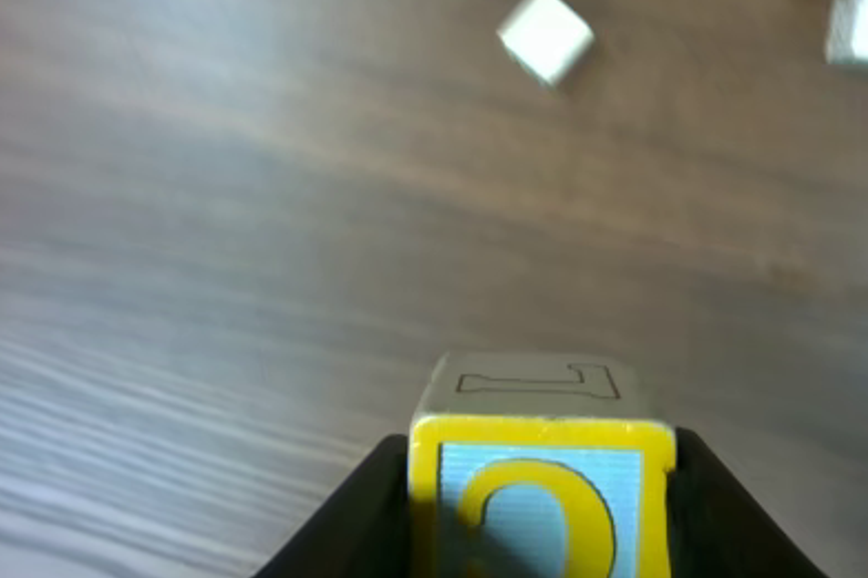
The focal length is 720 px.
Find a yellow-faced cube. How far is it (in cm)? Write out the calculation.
Location: (541, 444)
Endpoints: (410, 483), (665, 483)
Apparent size = 665 − 410 = 255 px
Actual size ≈ 2.9 cm
Depth = focal length × actual size ÷ apparent size = 720 × 2.9 ÷ 255 = 8.2 cm
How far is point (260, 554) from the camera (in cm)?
37.3
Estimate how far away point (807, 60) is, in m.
0.354
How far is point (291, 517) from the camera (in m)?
0.371
